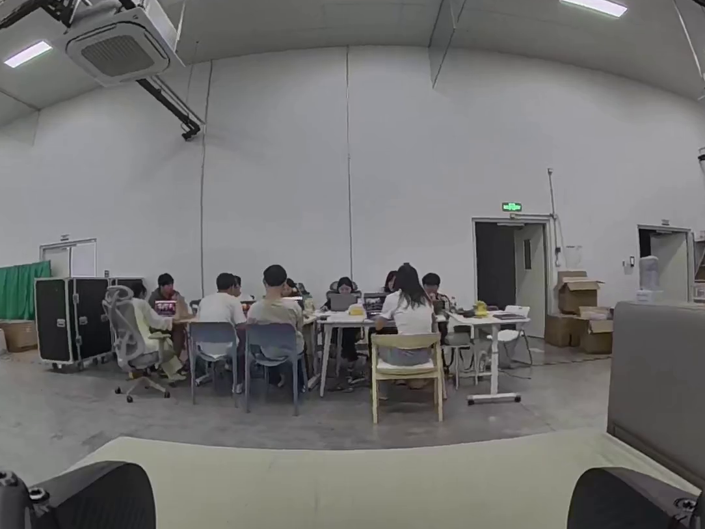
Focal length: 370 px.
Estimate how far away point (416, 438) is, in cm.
249.3
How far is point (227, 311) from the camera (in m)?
3.304
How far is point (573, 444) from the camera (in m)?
1.138
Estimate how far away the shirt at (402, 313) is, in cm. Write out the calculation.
Physical size ≈ 42.7 cm
Edges: (381, 308), (433, 322)
Size in pixels = √((433 - 381)² + (322 - 308)²) = 54 px
Depth = focal length × physical size / size in pixels = 370 × 42.7 / 54 = 292.6 cm
